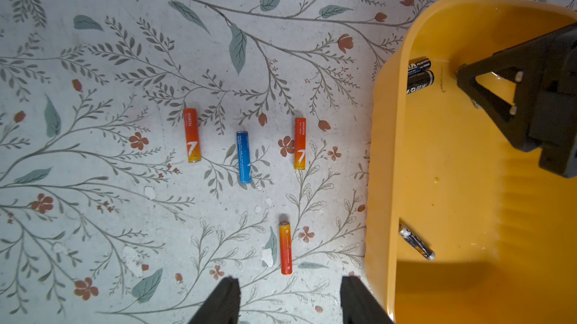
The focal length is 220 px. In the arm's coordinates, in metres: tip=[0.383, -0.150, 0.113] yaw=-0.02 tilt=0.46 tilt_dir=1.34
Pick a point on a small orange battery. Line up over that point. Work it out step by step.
Small orange battery: pixel (285, 228)
Where the gripper would land: (285, 221)
Error right in the picture: about 0.000 m
Error up in the picture: about -0.006 m
Picture right, in the arm's axes = (cos(yaw), sin(yaw)) = (cos(-0.02), sin(-0.02)) = (1.000, -0.020)
Picture up, in the arm's axes = (-sin(yaw), cos(yaw)) = (0.020, 1.000)
Move = error right * picture right + error up * picture up = 0.000 * (1.000, -0.020) + (-0.006) * (0.020, 1.000) = (0.000, -0.006) m
Goal = tip + move = (0.383, -0.150) + (0.000, -0.006) = (0.383, -0.156) m
Distance to move = sqrt(0.000^2 + (-0.006)^2) = 0.006 m
Already lined up (within 0.02 m)? 0.006 < 0.02, so yes
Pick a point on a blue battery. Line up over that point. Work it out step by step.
Blue battery: pixel (242, 134)
Where the gripper would land: (285, 221)
Error right in the picture: about -0.036 m
Error up in the picture: about 0.072 m
Picture right, in the arm's axes = (cos(yaw), sin(yaw)) = (cos(-0.02), sin(-0.02)) = (1.000, -0.020)
Picture up, in the arm's axes = (-sin(yaw), cos(yaw)) = (0.020, 1.000)
Move = error right * picture right + error up * picture up = -0.036 * (1.000, -0.020) + 0.072 * (0.020, 1.000) = (-0.035, 0.073) m
Goal = tip + move = (0.383, -0.150) + (-0.035, 0.073) = (0.348, -0.077) m
Distance to move = sqrt((-0.035)^2 + 0.073^2) = 0.081 m
Already lined up (within 0.02 m)? 0.081 >= 0.02, so no
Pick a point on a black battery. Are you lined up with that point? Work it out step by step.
Black battery: pixel (419, 79)
Where the gripper would land: (285, 221)
Error right in the picture: about 0.124 m
Error up in the picture: about 0.119 m
Picture right, in the arm's axes = (cos(yaw), sin(yaw)) = (cos(-0.02), sin(-0.02)) = (1.000, -0.020)
Picture up, in the arm's axes = (-sin(yaw), cos(yaw)) = (0.020, 1.000)
Move = error right * picture right + error up * picture up = 0.124 * (1.000, -0.020) + 0.119 * (0.020, 1.000) = (0.126, 0.117) m
Goal = tip + move = (0.383, -0.150) + (0.126, 0.117) = (0.509, -0.033) m
Distance to move = sqrt(0.126^2 + 0.117^2) = 0.172 m
Lined up (within 0.02 m)? 0.172 >= 0.02, so no
